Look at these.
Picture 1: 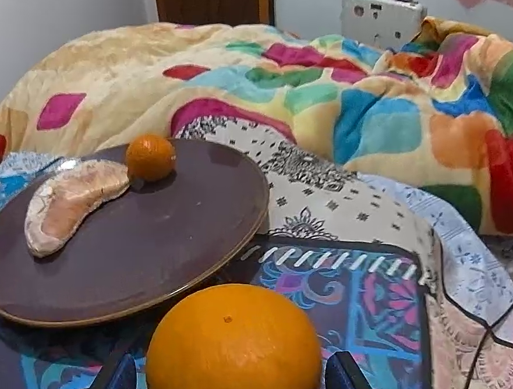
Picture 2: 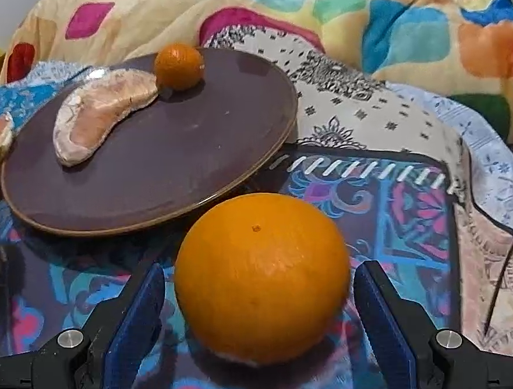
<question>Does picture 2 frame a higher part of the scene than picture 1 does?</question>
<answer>no</answer>
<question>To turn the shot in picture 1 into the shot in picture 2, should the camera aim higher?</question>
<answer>no</answer>
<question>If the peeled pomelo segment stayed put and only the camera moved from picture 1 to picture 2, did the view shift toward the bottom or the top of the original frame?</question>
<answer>the bottom</answer>
